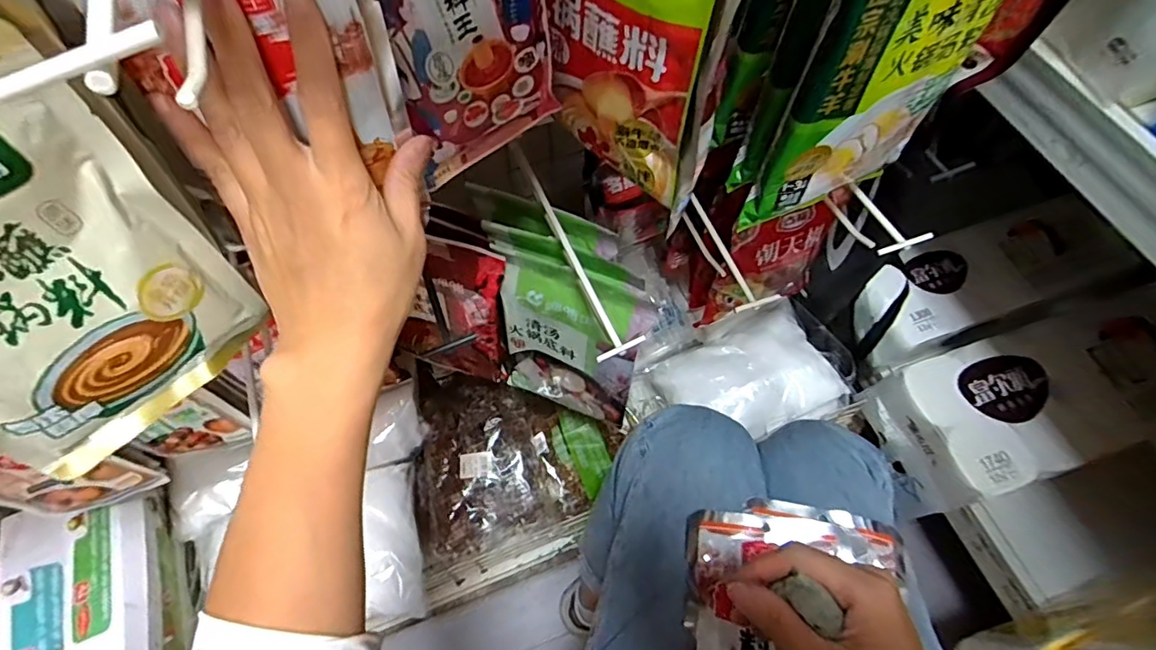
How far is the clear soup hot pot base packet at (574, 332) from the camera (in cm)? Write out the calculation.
Edge pixels: (505, 265), (656, 318)
Real size ≈ 16.3 cm
Apparent size = √((656 − 505)² + (318 − 265)²) = 160 px
Focal length ≈ 550 px
Distance = focal length × real size ÷ apparent size = 550 × 16.3 ÷ 160 = 56.0 cm
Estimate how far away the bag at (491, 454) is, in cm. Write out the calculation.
Edge pixels: (426, 366), (426, 567)
Real size ≈ 26.8 cm
Apparent size = 567 − 366 = 201 px
Distance = focal length × real size ÷ apparent size = 550 × 26.8 ÷ 201 = 73.3 cm
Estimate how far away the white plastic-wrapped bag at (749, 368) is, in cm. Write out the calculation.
Edge pixels: (657, 398), (840, 345)
Real size ≈ 26.6 cm
Apparent size = √((840 − 657)² + (398 − 345)²) = 191 px
Distance = focal length × real size ÷ apparent size = 550 × 26.6 ÷ 191 = 76.6 cm
